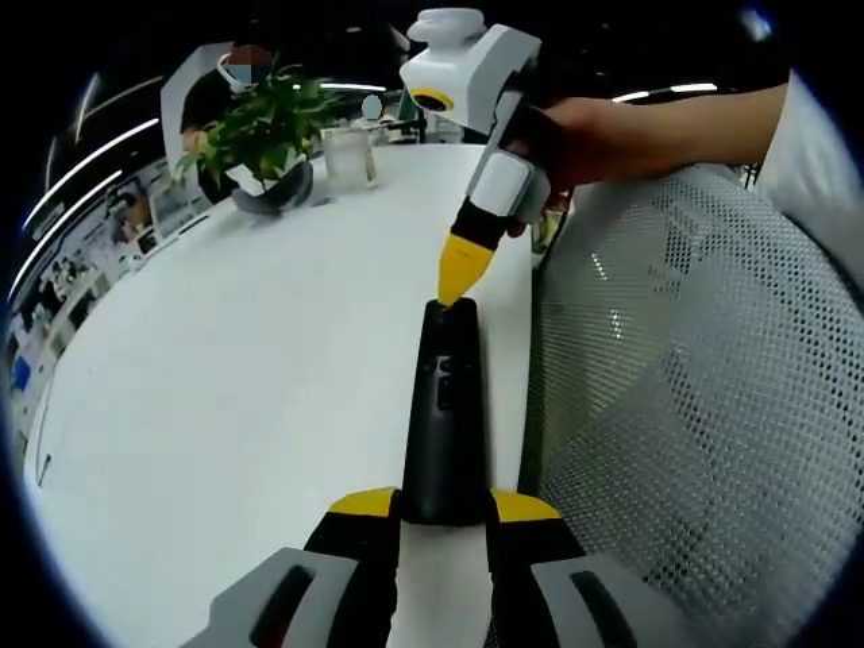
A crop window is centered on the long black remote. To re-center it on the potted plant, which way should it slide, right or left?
Left.
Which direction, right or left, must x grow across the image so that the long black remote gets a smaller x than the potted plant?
Left.
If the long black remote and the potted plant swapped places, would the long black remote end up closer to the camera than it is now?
No.
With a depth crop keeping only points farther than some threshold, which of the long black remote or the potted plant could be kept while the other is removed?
The potted plant.
